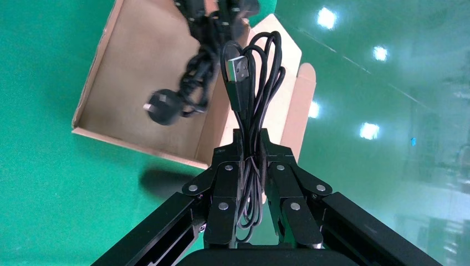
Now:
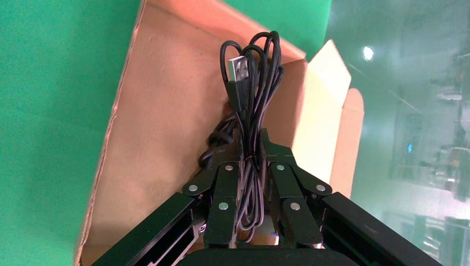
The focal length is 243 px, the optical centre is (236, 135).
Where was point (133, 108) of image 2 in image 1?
[119, 56]
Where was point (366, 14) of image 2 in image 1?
[319, 3]
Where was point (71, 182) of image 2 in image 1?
[77, 97]
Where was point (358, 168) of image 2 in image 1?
[314, 129]
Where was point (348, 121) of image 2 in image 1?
[301, 88]
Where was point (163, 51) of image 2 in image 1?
[140, 20]
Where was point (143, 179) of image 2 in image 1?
[124, 103]
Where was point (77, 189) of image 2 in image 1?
[80, 102]
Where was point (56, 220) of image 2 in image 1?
[67, 120]
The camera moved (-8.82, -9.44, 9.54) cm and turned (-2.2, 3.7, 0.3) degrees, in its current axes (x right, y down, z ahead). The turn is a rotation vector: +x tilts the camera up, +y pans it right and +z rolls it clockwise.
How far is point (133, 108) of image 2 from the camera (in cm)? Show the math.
In image 1: (119, 56)
Lens distortion: small
With the camera's turn undone = (119, 56) rotated by (2.2, -3.7, -0.3) degrees = (97, 43)
Parallax in y = 43 - 108 = -65 px
Pixels from centre = 43 - 135 = -92 px
Depth = (focal length · move down - pixels from centre · move ahead) / parallax = (243 · (-9.44) - (-92) · 9.54) / (-65) = (-2293.92 - (-877.68)) / (-65) = -1416.24 / (-65) = 21.8 cm
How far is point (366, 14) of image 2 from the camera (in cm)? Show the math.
In image 1: (319, 3)
Lens distortion: small
With the camera's turn undone = (319, 3) rotated by (2.2, -3.7, -0.3) degrees = (303, -7)
Parallax in x = 303 - 366 = -63 px
Pixels from centre = 303 - 236 = 67 px
Depth = (focal length · move right - pixels from centre · move ahead) / parallax = (243 · (-8.82) - 67 · 9.54) / (-63) = (-2143.26 - 639.18) / (-63) = -2782.44 / (-63) = 44.2 cm
